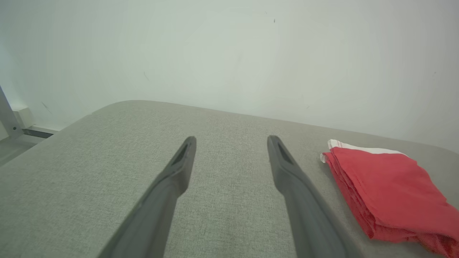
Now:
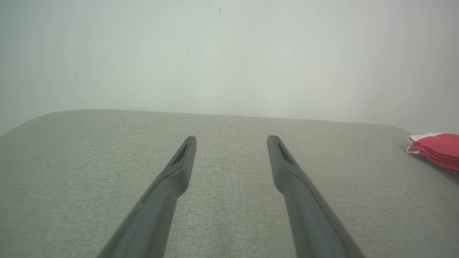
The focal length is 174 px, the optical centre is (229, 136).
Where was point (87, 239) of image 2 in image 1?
hidden
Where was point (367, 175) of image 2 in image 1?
hidden
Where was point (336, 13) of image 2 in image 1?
[393, 26]
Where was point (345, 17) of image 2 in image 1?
[403, 31]
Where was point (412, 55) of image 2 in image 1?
out of view
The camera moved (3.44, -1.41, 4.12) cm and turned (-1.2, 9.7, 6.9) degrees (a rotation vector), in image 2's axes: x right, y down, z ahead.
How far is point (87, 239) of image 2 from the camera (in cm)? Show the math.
Same point in image 1: hidden, so can't triangulate
Depth ≈ 16.5 cm
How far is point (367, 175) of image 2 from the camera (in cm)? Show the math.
Same point in image 1: hidden, so can't triangulate
Depth ≈ 29.0 cm
